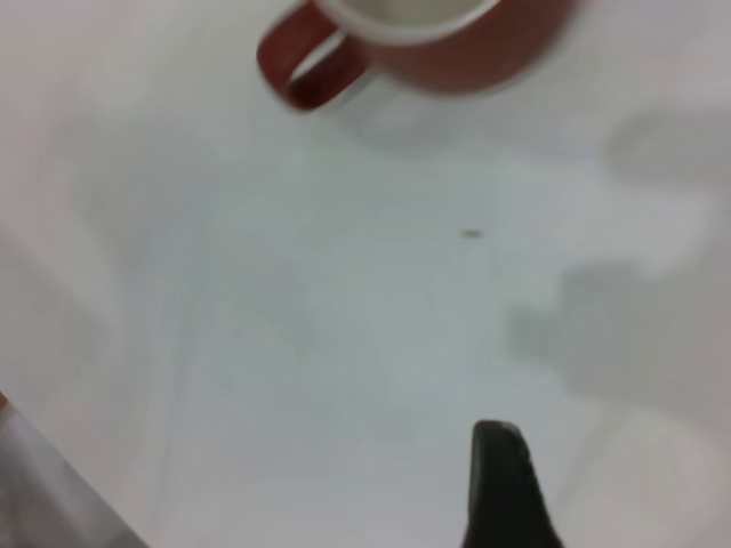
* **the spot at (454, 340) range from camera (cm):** 29.1
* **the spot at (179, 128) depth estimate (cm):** 31.3
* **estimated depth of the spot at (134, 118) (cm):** 32.1
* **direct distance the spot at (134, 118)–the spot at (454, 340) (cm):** 17.7
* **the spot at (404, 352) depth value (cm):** 29.9
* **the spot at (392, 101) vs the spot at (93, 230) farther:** spot at (93, 230)
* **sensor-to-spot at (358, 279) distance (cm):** 29.8
